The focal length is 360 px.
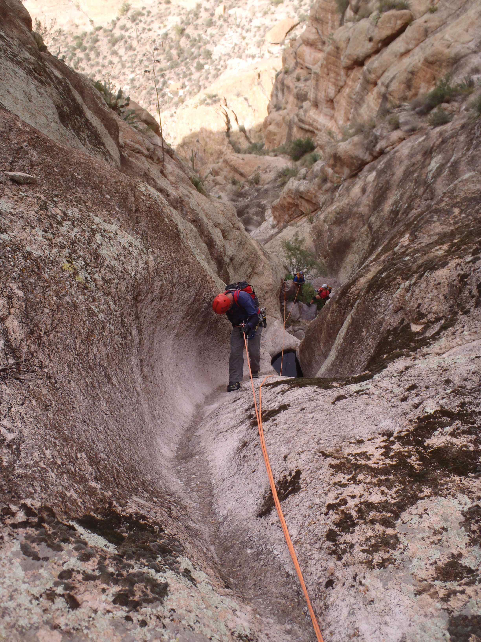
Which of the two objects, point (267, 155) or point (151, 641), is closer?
point (151, 641)

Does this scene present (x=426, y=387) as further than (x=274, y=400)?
No

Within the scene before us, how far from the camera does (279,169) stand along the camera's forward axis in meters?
32.2

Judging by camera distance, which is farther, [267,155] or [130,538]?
[267,155]

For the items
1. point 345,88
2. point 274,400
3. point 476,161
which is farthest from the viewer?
point 345,88

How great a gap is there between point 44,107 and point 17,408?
18.2 ft

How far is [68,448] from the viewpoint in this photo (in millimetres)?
2543

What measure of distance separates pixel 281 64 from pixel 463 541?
2075 inches

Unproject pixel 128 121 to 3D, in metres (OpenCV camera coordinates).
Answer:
(-3.42, -6.09, 11.16)

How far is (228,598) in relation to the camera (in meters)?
2.15

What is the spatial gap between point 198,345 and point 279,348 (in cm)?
475

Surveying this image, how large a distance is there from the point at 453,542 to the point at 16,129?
575 centimetres

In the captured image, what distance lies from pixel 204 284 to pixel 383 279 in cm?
307

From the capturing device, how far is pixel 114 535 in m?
2.22

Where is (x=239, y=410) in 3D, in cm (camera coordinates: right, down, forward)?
(-1, 118, 481)

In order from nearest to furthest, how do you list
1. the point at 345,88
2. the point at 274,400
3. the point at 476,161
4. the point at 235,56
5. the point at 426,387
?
the point at 426,387 < the point at 274,400 < the point at 476,161 < the point at 345,88 < the point at 235,56

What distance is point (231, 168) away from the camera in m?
36.2

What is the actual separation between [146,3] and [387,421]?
102 metres

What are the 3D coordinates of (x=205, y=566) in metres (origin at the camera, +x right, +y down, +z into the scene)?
(-0.23, 1.61, 2.39)

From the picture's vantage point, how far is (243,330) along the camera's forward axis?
6988 millimetres

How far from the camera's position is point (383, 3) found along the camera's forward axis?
67.3 feet

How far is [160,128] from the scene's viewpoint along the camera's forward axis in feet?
37.5

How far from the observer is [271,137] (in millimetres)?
38531
